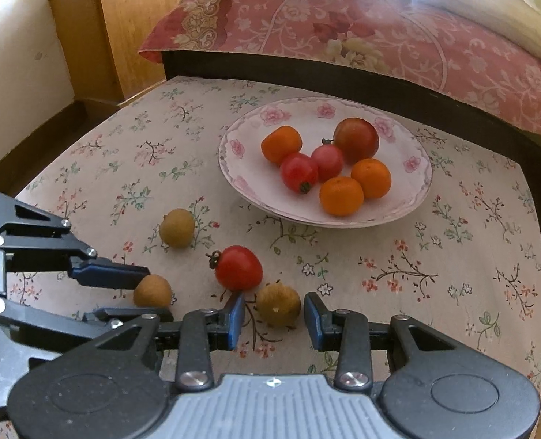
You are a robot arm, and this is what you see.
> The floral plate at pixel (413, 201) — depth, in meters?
0.174 m.
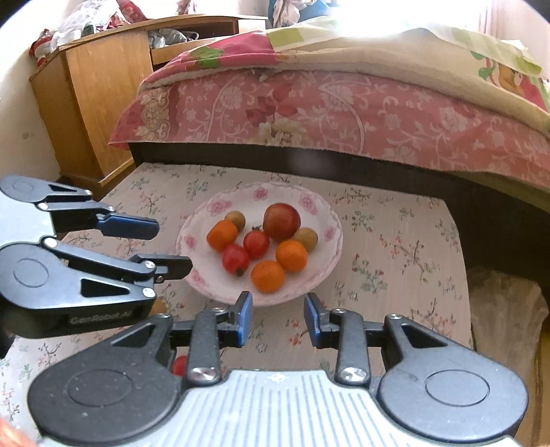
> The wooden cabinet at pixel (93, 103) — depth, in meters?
0.580 m.
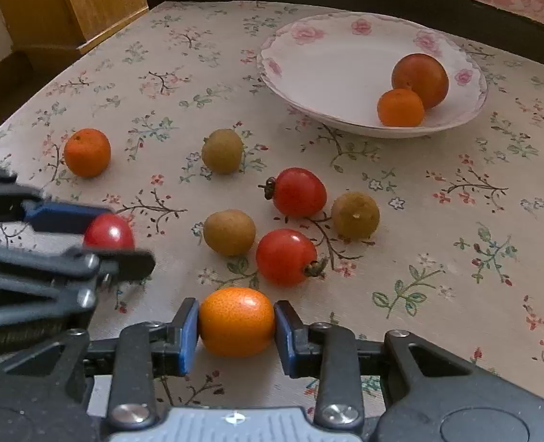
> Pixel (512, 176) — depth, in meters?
0.210 m.
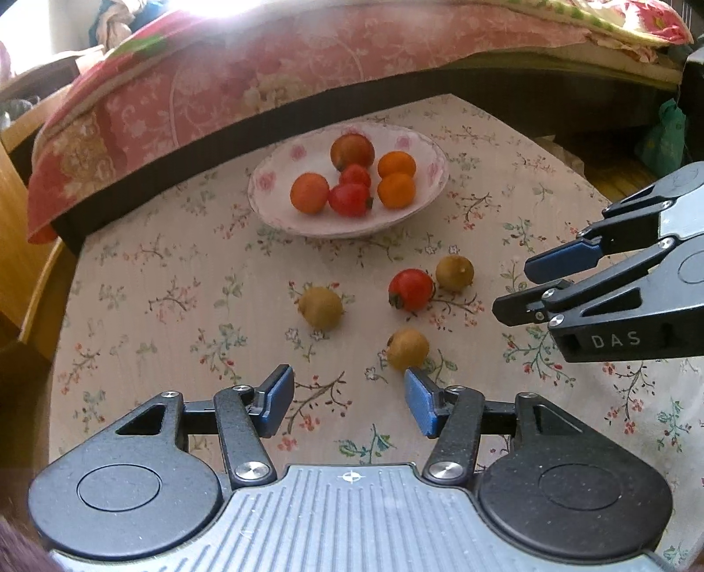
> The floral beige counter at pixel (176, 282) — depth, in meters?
0.266 m.
